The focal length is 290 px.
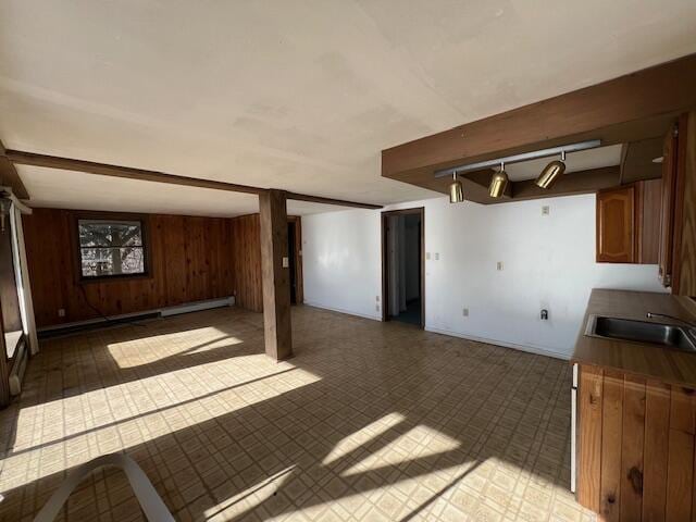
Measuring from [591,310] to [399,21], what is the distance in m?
2.70

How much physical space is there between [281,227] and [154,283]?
400 cm

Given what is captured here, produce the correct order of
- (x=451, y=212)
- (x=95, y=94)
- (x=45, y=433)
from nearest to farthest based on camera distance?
(x=95, y=94)
(x=45, y=433)
(x=451, y=212)

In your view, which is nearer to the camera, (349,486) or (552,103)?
(552,103)

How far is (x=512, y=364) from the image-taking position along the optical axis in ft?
11.0

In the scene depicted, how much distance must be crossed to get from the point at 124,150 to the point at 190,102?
101cm

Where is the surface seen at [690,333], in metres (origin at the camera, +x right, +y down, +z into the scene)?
(2.26, 0.48, 1.90)

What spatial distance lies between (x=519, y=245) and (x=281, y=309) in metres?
3.18

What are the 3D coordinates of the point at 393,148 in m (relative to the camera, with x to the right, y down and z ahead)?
(0.32, -0.80, 2.03)

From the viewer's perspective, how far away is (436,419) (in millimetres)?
2355

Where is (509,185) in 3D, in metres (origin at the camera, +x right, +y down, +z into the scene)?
(1.83, -0.85, 3.25)

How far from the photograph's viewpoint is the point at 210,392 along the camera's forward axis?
288 centimetres

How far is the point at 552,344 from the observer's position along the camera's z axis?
11.6 ft

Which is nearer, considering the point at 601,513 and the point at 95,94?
the point at 95,94

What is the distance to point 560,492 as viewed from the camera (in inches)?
65.4

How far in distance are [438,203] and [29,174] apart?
4728 millimetres

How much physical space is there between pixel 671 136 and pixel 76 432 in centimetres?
422

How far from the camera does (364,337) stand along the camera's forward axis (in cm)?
445

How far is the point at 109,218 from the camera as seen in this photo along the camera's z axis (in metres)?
5.35

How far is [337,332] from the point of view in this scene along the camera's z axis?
15.6 ft

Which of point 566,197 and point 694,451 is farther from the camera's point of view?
point 566,197

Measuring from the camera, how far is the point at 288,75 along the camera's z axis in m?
1.17

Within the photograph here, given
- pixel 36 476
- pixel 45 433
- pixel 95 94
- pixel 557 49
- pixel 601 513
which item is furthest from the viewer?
pixel 45 433
